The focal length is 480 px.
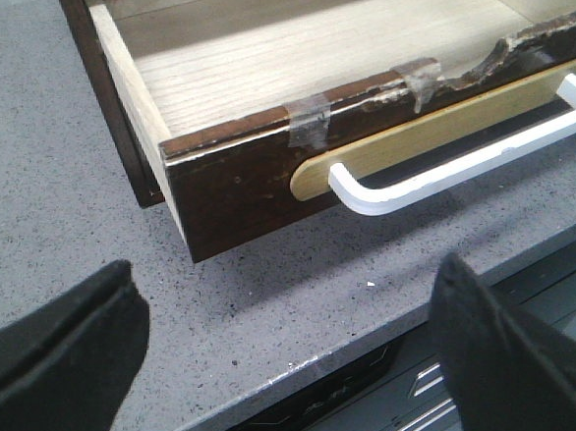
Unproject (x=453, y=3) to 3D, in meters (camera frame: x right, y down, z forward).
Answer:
(0.133, -0.170, 0.379)

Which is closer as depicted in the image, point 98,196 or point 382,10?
point 382,10

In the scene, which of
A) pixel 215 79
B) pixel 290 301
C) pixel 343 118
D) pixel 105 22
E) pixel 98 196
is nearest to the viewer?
pixel 343 118

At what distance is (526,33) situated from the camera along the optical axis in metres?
0.235

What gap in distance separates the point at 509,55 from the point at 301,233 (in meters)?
0.207

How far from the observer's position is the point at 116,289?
92 mm

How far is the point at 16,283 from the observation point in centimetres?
37.2

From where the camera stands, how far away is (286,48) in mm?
347

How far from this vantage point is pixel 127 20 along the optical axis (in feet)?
1.214

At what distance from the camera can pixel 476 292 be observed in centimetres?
9.1

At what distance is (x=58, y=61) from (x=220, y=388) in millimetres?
437

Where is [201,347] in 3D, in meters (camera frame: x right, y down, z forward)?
(-0.060, 0.090, 0.338)

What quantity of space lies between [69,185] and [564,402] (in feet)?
1.430

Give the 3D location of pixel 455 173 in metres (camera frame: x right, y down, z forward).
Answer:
(0.080, -0.020, 0.229)

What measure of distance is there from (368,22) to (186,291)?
0.247 meters

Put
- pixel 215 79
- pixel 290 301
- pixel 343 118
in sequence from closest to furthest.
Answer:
pixel 343 118
pixel 215 79
pixel 290 301

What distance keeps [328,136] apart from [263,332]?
174 mm

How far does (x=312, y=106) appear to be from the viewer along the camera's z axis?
0.671 feet

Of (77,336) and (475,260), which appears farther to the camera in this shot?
(475,260)

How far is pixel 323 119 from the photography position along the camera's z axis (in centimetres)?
20.8

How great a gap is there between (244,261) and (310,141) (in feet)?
0.596

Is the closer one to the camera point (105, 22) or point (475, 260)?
point (105, 22)

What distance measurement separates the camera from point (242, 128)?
0.648 ft
